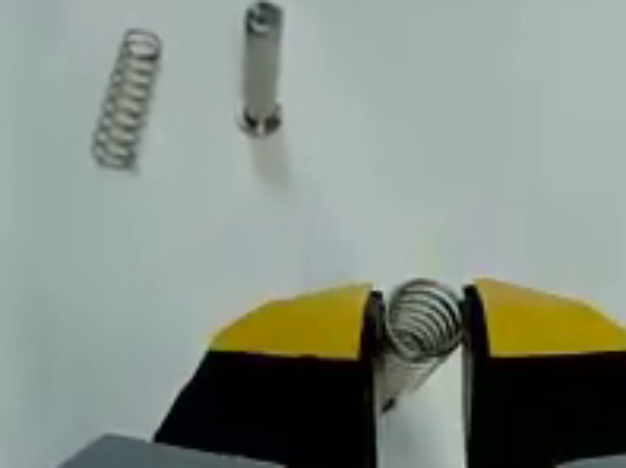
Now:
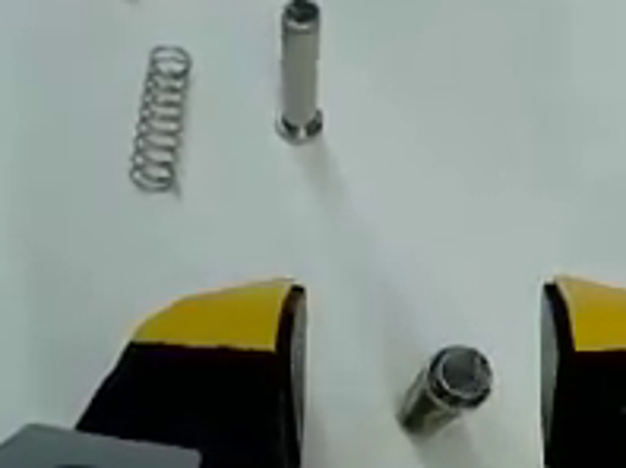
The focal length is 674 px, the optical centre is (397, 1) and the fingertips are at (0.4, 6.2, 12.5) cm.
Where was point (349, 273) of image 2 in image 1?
[293, 265]
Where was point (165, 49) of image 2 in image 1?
[139, 32]
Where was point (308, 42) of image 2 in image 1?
[269, 43]
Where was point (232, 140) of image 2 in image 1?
[193, 127]
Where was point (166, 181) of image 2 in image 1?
[125, 159]
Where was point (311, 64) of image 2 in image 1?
[272, 63]
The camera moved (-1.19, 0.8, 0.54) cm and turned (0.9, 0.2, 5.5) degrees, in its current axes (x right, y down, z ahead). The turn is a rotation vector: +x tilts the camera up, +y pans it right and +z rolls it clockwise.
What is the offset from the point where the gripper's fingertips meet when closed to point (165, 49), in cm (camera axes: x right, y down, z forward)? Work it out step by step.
Same point in image 1: (139, 32)
Lens distortion: too large to triangulate
Depth by eye ≈ 23.3 cm
Right of the camera ≈ -8.4 cm
Down from the camera ≈ 1.7 cm
From the fingertips = (right, down, depth) - fingertips = (-8.4, 1.7, 23.3) - (0.4, 6.2, 12.5) = (-8.8, -4.5, 10.8) cm
Would the fingertips close on that exact spot? no
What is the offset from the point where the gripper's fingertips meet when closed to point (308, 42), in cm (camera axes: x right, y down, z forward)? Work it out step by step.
Same point in image 1: (269, 43)
Lens distortion: small
With the camera's turn undone = (269, 43) rotated by (-0.9, -0.2, -5.5) degrees = (272, 66)
Disparity in x = 272 - 308 = -36 px
Pixels from centre = 272 - 397 = -125 px
Depth = (focal length × move right - pixels from centre × move ahead) / disparity = (674 × (-1.19) - (-125) × 0.54) / (-36) = (-802.06 - (-67.5)) / (-36) = -734.56 / (-36) = 20.4 cm
Right of the camera = (x - centre x) × depth / focal length = (308 - 397) × 20.4 / 674 = -2.7 cm
Down from the camera = (y - centre y) × depth / focal length = (42 - 1) × 20.4 / 674 = 1.2 cm
From the fingertips = (right, down, depth) - fingertips = (-2.7, 1.2, 20.4) - (0.4, 6.2, 12.5) = (-3.1, -5.0, 7.9) cm
Would the fingertips close on that exact spot? no
